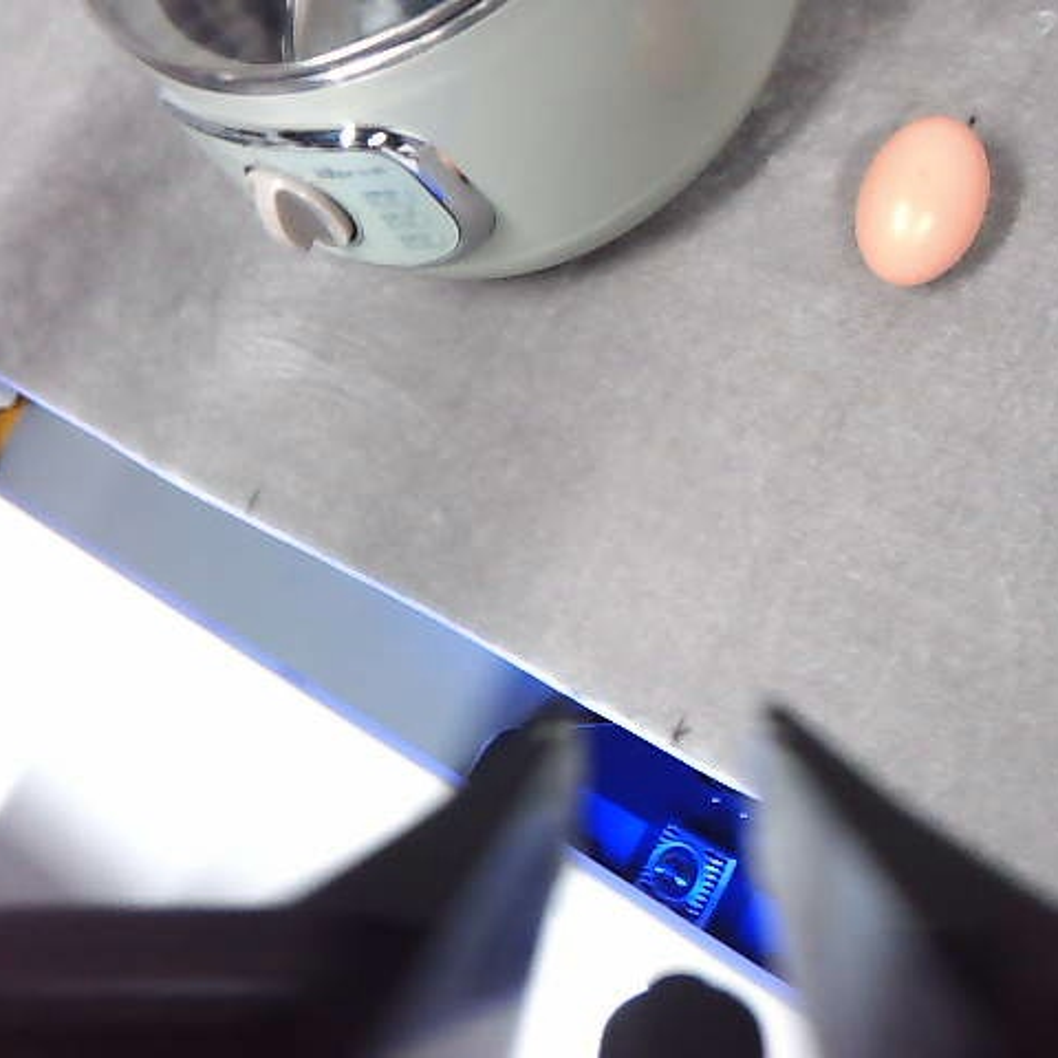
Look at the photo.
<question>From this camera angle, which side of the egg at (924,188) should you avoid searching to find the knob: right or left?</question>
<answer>Right</answer>
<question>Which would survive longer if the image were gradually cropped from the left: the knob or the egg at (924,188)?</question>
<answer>The egg</answer>
